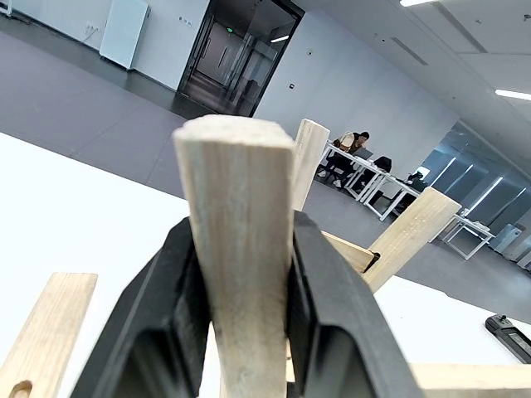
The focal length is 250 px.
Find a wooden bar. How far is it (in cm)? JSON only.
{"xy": [31, 372], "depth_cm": 16.0}
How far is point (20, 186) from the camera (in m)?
0.30
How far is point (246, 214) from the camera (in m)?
0.06
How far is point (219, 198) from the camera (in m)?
0.06
